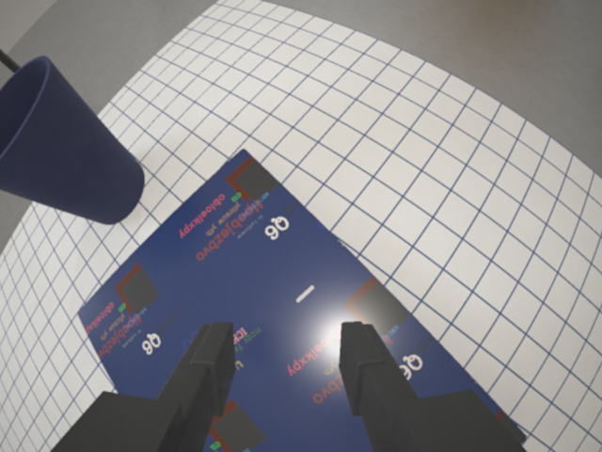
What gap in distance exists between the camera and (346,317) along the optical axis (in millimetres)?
153

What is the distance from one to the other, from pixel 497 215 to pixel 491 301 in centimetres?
5.0

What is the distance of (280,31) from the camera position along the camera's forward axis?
24.4 cm

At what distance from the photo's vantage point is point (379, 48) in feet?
0.724

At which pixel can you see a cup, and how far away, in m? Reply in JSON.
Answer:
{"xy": [54, 149], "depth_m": 0.129}

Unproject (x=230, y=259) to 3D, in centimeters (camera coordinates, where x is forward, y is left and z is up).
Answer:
(17.2, 3.7, -1.8)

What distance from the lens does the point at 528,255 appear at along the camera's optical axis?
0.159 metres

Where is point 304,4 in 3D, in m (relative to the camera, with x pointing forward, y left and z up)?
(1.447, -0.029, 1.155)

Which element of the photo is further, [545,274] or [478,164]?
[478,164]

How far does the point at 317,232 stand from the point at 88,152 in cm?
13.5

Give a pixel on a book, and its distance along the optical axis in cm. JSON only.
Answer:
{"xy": [273, 310], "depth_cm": 16.0}

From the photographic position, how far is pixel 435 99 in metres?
0.199

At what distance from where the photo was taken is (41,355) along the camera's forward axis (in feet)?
0.628

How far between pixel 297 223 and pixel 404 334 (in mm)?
78

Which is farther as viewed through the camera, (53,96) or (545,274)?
(545,274)

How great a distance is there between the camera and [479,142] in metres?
0.185

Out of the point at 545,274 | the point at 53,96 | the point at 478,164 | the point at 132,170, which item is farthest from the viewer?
the point at 132,170

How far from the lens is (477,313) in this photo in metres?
0.156

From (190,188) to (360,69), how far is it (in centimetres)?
14.7
